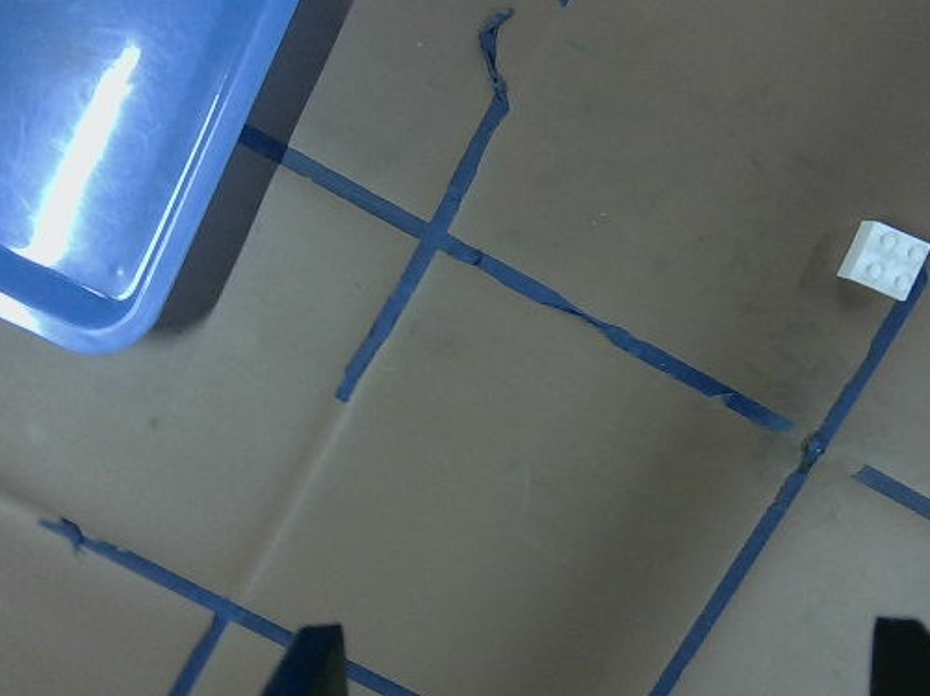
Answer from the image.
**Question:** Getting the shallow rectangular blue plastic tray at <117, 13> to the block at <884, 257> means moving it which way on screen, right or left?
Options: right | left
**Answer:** right

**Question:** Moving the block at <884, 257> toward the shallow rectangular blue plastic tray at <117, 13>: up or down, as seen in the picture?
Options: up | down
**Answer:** up

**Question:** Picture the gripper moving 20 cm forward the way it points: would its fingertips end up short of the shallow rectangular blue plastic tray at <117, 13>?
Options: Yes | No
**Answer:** Yes

